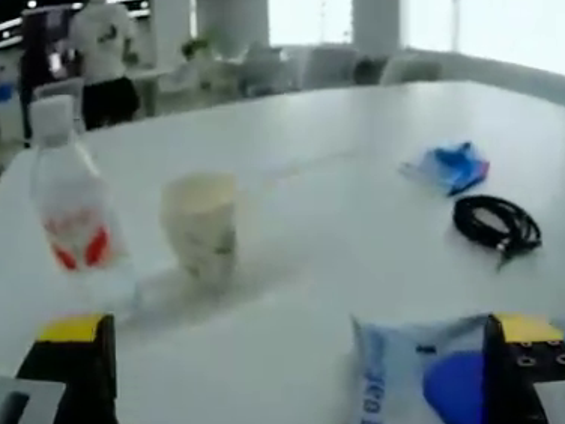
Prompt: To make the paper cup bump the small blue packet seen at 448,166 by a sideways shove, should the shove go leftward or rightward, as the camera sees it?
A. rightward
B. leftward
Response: A

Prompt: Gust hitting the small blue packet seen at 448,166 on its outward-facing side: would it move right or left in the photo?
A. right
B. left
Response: B

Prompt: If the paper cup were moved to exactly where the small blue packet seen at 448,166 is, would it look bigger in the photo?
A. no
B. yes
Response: A

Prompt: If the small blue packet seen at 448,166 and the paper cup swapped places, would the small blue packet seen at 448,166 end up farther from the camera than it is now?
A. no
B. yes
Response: A

